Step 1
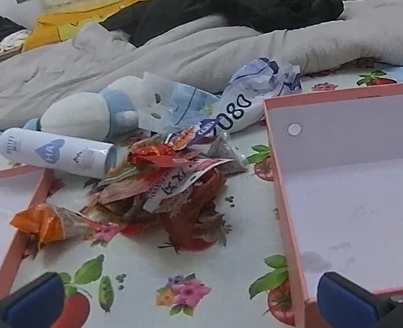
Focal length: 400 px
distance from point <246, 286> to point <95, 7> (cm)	185.6
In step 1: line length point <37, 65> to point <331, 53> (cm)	94.5
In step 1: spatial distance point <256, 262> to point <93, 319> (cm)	18.4
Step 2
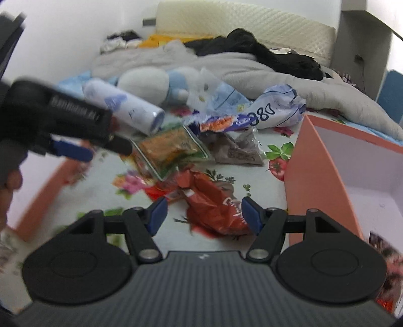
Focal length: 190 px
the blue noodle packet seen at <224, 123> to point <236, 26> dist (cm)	161.3
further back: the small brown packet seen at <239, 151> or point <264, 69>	point <264, 69>
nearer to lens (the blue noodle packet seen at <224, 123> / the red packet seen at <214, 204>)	red packet
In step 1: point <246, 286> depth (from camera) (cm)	38.7
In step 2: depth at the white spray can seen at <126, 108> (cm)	32.8
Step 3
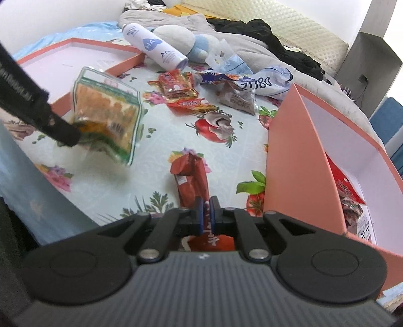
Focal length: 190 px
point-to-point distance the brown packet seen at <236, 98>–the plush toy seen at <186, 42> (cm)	22.4
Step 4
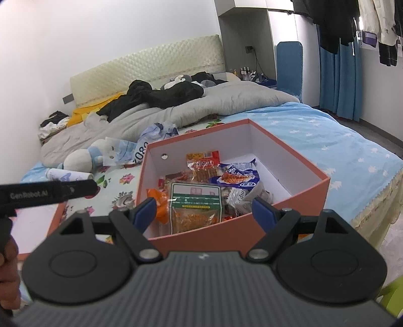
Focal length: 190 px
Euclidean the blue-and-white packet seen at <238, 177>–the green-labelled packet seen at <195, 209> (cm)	12.4
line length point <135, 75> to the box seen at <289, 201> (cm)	202.1
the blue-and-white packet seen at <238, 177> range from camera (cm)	40.0
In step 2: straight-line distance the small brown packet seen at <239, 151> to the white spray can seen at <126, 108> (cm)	22.4
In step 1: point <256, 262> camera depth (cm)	41.5
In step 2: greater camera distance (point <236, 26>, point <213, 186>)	point <236, 26>
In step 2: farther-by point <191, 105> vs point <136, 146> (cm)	11.1
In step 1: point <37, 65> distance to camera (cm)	123.1
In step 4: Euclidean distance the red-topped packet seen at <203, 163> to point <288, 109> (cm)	54.4
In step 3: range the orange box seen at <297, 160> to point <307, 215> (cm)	7.7
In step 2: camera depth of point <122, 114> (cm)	33.3
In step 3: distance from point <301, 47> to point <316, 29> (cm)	28.3
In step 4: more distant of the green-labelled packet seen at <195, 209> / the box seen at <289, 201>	green-labelled packet
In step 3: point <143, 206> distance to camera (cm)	18.3
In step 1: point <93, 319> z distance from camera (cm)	37.9
